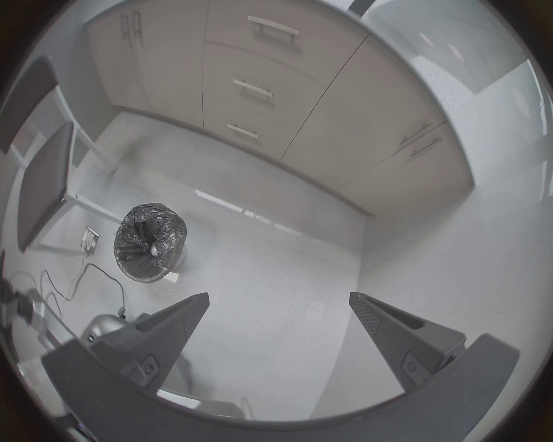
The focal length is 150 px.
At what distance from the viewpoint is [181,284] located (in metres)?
0.581

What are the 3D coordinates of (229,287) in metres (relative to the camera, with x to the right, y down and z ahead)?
(-0.221, 0.314, 0.653)

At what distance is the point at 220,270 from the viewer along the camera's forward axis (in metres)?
0.660

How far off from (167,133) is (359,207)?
4.607ft

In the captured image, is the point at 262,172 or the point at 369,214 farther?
the point at 369,214

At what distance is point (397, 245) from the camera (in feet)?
2.389

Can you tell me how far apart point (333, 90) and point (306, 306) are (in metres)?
0.976

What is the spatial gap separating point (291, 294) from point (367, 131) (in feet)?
2.700

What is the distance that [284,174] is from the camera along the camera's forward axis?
0.905 meters

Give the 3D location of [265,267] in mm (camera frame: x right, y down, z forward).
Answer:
(-54, 236, 735)

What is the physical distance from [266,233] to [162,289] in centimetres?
58.3

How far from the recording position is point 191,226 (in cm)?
66.1

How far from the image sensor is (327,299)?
2.657 ft

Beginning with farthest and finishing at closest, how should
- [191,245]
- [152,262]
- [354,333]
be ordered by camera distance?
[354,333] > [191,245] > [152,262]

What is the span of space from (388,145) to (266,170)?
0.645 metres

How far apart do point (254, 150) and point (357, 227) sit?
0.892m

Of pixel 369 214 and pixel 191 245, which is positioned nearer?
pixel 191 245

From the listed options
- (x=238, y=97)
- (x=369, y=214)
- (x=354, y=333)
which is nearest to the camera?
(x=238, y=97)

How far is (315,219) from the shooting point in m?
0.904

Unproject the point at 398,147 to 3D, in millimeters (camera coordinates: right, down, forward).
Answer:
(480, -288, 447)

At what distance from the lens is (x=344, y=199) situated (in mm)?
1012

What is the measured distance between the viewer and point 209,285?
2.050ft

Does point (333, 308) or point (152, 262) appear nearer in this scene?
point (152, 262)
